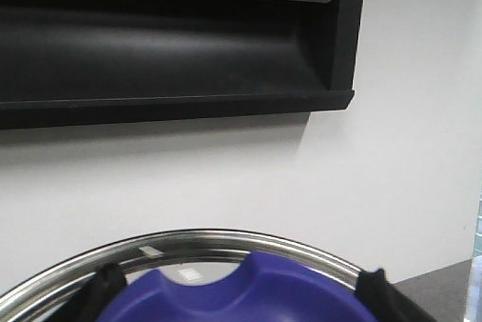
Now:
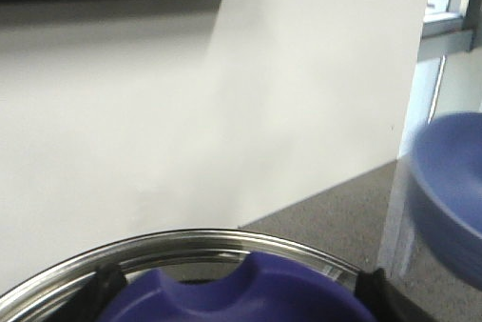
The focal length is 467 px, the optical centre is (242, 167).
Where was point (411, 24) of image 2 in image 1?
[477, 135]
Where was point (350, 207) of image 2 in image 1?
[423, 296]
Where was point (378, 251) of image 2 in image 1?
out of view
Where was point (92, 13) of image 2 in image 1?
[217, 126]
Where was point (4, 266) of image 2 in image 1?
hidden
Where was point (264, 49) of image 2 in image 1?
[343, 152]
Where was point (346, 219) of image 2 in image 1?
hidden
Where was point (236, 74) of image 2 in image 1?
[319, 172]
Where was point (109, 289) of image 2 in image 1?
on the gripper
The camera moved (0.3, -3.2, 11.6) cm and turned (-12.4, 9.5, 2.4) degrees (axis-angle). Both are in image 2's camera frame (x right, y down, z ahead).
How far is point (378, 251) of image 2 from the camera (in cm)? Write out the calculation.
Same point in image 1: out of view, so can't triangulate
Depth by eye ~ 57.7 cm
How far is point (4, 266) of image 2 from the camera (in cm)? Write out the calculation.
Same point in image 1: hidden, so can't triangulate
Depth by eye ~ 41.8 cm
